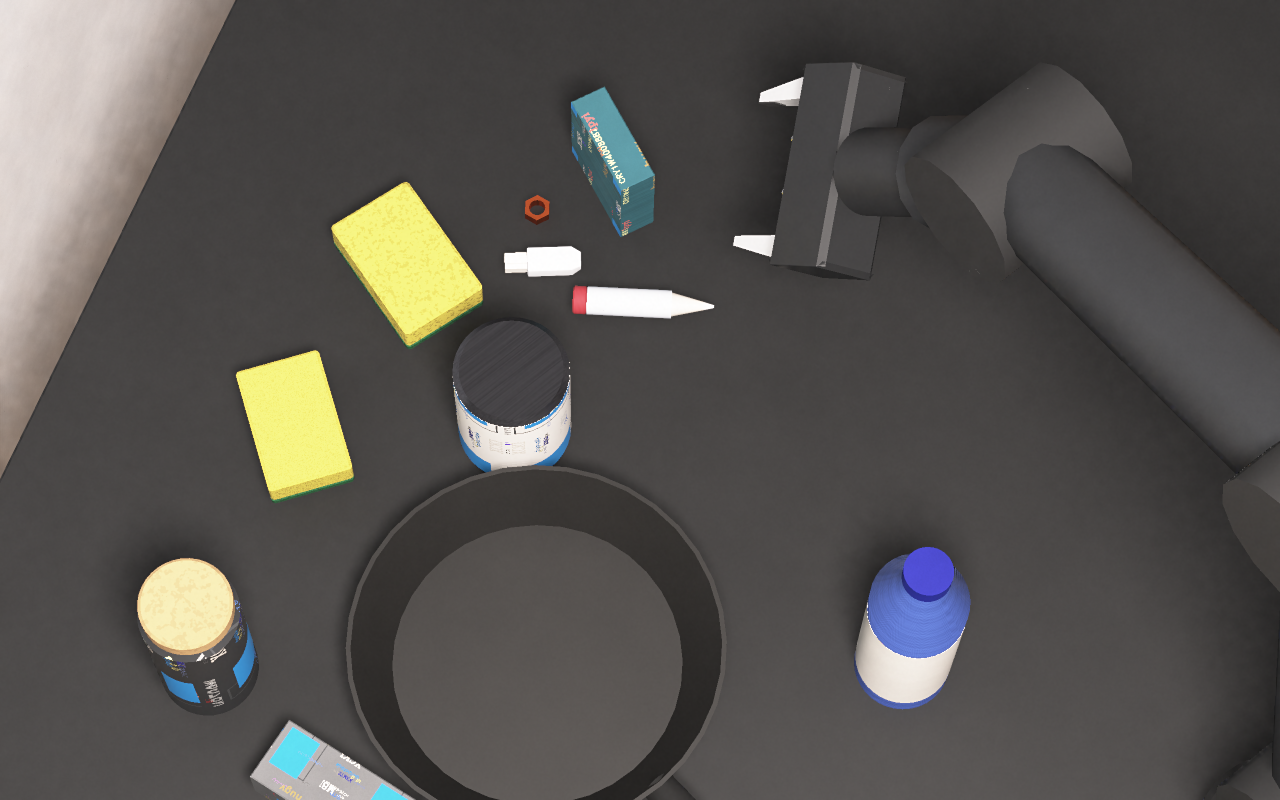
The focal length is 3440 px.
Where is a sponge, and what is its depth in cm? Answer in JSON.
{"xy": [407, 265], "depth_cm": 227.4}
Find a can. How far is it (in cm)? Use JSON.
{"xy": [512, 395], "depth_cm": 215.8}
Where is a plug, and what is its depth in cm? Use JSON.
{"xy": [544, 261], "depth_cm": 229.6}
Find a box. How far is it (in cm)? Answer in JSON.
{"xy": [612, 161], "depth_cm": 224.9}
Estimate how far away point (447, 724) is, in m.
2.192
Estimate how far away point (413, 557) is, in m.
2.213
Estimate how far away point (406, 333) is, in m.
2.259
